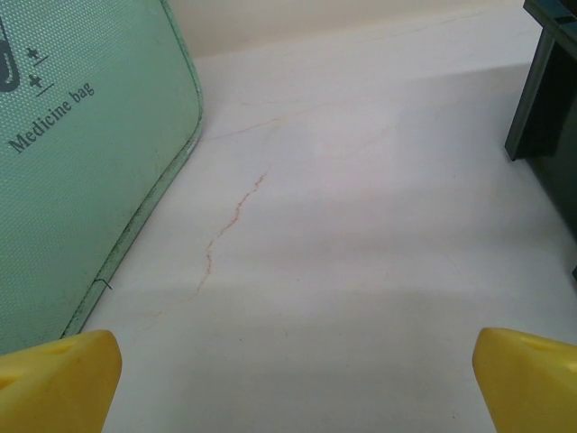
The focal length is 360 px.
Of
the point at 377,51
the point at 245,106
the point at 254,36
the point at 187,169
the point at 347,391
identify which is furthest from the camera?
the point at 254,36

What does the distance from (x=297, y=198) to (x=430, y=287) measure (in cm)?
9.6

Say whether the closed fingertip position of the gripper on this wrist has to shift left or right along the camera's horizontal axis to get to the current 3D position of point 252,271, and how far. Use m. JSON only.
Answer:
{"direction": "left", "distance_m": 0.021}

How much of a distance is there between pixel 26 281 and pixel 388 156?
213 millimetres

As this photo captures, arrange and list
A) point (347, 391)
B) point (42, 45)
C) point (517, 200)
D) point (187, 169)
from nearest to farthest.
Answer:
point (347, 391) → point (42, 45) → point (517, 200) → point (187, 169)

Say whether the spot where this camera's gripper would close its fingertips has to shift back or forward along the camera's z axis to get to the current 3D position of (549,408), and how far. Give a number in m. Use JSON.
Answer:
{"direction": "back", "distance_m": 0.026}

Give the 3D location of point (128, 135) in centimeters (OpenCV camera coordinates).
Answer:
(-10.0, -5.0, 22.0)

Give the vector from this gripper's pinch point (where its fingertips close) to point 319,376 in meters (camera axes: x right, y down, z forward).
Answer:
(0.012, 0.034, 0.057)

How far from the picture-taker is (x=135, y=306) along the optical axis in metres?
0.194

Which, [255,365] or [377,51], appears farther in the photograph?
[377,51]

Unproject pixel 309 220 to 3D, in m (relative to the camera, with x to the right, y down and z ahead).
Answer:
(0.012, 0.003, 0.210)

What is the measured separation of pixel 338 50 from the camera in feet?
1.164

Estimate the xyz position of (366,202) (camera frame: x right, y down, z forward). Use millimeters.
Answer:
(46, -8, 211)

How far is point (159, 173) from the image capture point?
0.821 feet

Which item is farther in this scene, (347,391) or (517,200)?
(517,200)

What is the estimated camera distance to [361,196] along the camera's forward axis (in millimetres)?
215

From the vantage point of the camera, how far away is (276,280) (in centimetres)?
18.7

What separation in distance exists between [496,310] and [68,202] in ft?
0.696

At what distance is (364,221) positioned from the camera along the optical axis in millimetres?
202

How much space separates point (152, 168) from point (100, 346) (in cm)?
17.5

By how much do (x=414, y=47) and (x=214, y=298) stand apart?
292 mm

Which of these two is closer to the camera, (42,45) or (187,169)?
(42,45)

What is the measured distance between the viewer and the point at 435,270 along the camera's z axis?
0.566ft

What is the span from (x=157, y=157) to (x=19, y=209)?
0.101 meters

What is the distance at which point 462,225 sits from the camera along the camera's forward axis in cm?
18.7

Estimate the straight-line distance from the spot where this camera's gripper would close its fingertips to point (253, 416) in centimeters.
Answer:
7.2

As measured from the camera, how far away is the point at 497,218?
18.5 centimetres
